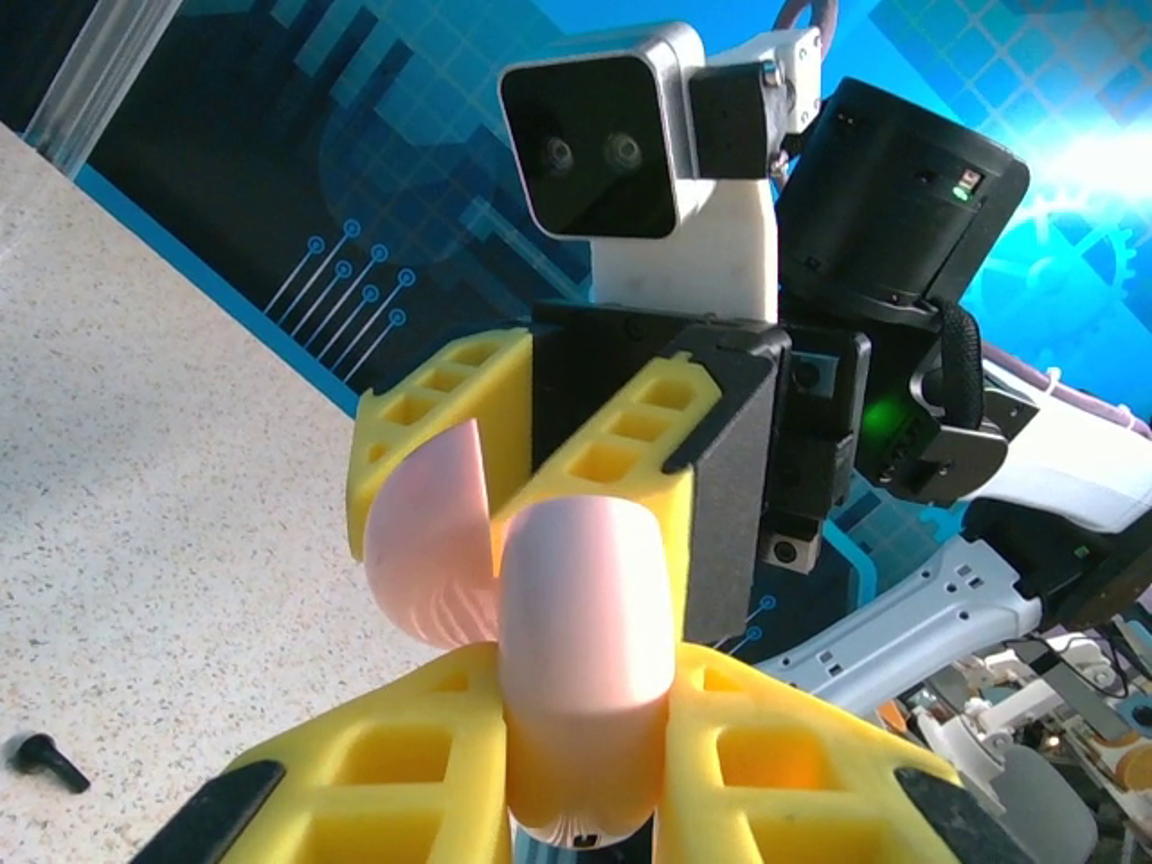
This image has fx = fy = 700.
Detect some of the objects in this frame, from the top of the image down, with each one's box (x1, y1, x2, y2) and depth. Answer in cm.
- black screw: [792, 360, 821, 391]; 16.8 cm
- black screw: [11, 733, 90, 794]; 29.3 cm

